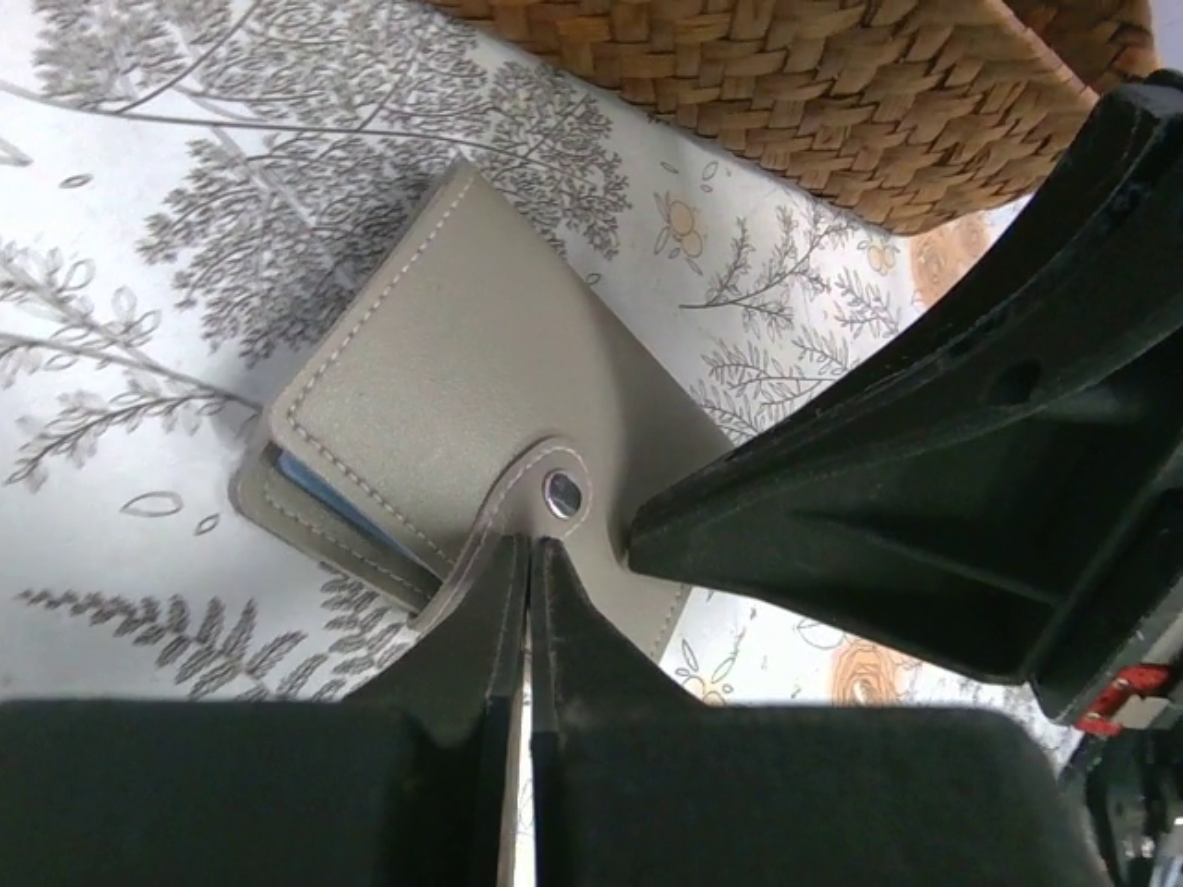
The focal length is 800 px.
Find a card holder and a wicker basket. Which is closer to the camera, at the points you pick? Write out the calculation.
Card holder: at (459, 370), depth ~ 15.0 cm
Wicker basket: at (793, 93), depth ~ 19.7 cm
Compare the depths: 15.0 < 19.7
Closer to the camera: card holder
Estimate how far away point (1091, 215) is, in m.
0.13
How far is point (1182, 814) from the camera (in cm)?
40.4
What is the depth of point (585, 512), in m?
0.16
